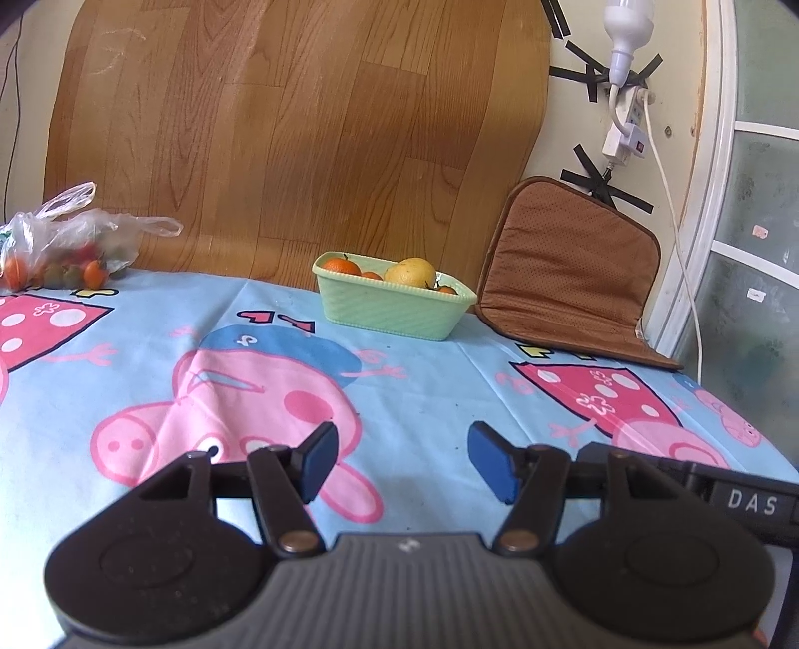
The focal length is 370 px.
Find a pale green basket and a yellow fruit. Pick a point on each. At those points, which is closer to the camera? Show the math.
Pale green basket: pixel (353, 300), depth ≈ 35.3 cm
Yellow fruit: pixel (414, 271), depth ≈ 42.1 cm
Compare the depths: 35.3 < 42.1
Closer: pale green basket
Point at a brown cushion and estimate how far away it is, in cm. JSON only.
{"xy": [570, 269], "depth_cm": 56.7}
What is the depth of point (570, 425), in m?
0.273
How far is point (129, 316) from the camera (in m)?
0.264
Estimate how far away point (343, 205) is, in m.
0.476
